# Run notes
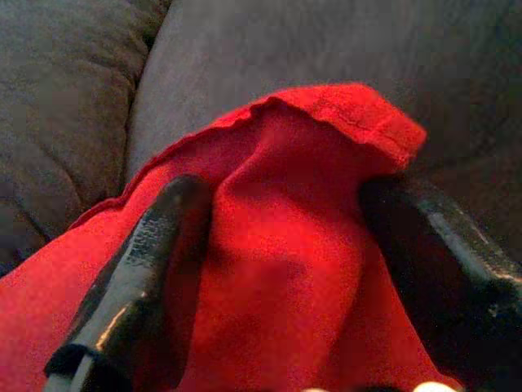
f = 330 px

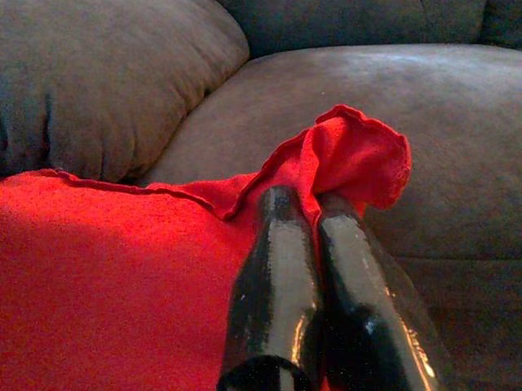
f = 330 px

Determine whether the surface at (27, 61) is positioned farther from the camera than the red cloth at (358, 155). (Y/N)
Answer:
Y
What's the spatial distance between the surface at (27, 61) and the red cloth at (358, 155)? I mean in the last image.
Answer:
~23.1 cm
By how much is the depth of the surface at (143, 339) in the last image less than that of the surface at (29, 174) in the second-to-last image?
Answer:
6.5 cm
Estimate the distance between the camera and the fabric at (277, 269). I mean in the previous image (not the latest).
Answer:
~8.8 cm
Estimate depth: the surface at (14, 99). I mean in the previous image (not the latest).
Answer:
~18.8 cm
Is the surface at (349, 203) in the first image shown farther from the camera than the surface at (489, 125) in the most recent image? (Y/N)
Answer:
N
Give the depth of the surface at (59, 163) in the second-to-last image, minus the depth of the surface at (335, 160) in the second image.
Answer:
8.5 cm
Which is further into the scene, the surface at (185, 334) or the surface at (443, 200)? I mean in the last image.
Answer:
The surface at (443, 200)
